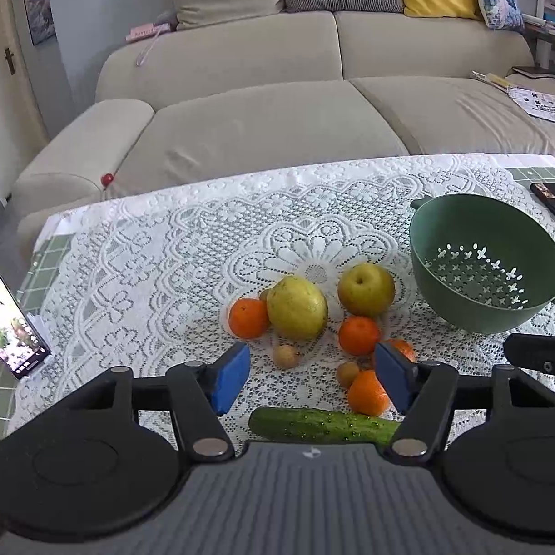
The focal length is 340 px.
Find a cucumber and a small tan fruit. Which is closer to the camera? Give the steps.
Cucumber: pixel (318, 426), depth ~ 26.7 cm
Small tan fruit: pixel (287, 357), depth ~ 33.6 cm
Comparison: 26.7 < 33.6
Answer: cucumber
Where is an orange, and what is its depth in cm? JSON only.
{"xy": [368, 398], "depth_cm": 28.2}
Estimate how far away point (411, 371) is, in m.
0.104
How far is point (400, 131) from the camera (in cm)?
79.4
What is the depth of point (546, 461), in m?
0.047
